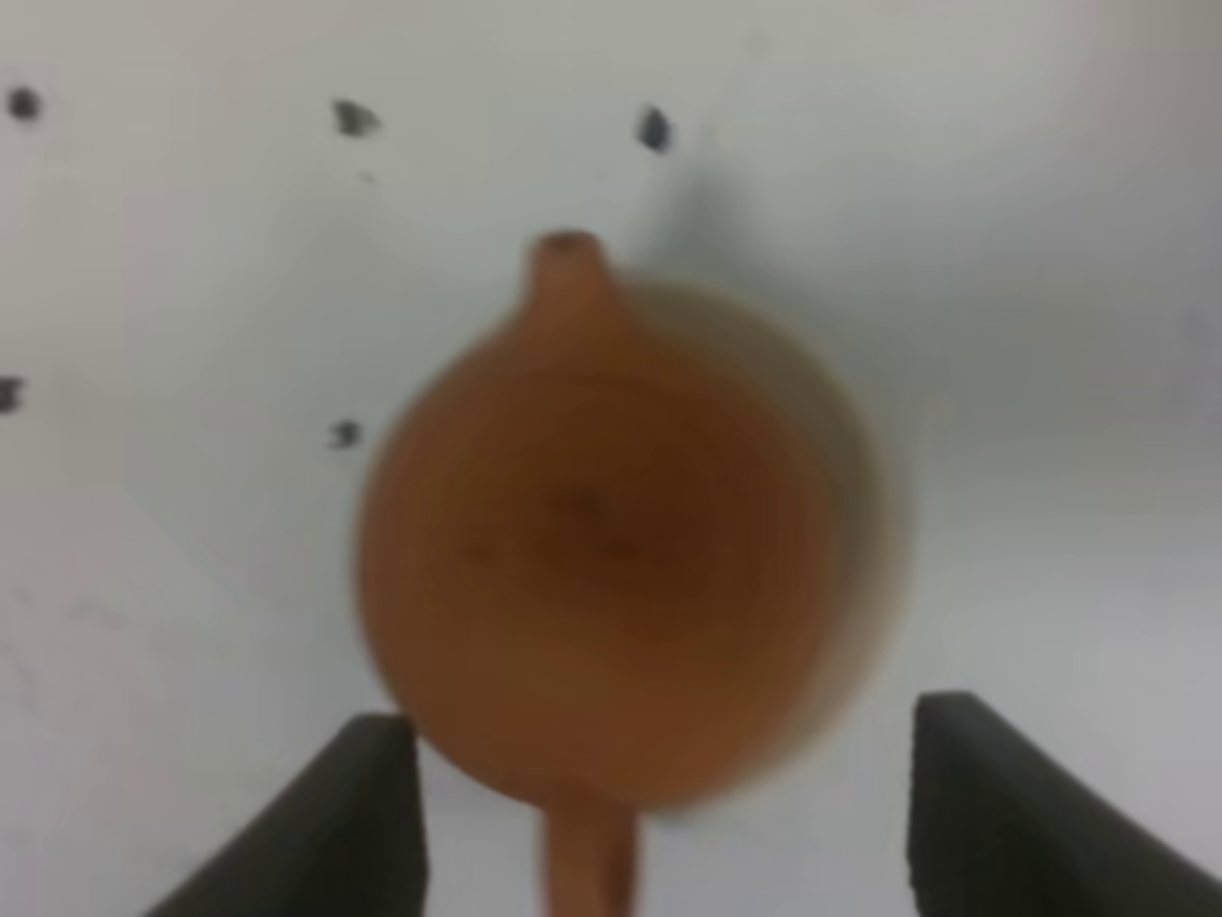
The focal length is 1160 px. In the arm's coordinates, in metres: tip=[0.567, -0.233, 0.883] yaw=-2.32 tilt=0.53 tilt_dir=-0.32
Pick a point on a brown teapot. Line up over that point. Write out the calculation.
Brown teapot: pixel (600, 535)
Spot straight below the gripper: (748, 656)
Error right in the image ≈ -0.016 m
Error up in the image ≈ 0.023 m
Image right, in the arm's axes = (cos(yaw), sin(yaw)) = (cos(-2.32), sin(-2.32)) = (-0.681, -0.732)
Image up, in the arm's axes = (-sin(yaw), cos(yaw)) = (0.732, -0.681)
Move = error right × image right + error up × image up = -0.016 × (-0.681, -0.732) + 0.023 × (0.732, -0.681) = (0.028, -0.004) m
New position = tip + move = (0.567, -0.233) + (0.028, -0.004) = (0.595, -0.237) m
Length of the move = √(0.028² + (-0.004)²) = 0.028 m
Lined up already (within 0.02 m)? 0.028 ≥ 0.02, so no
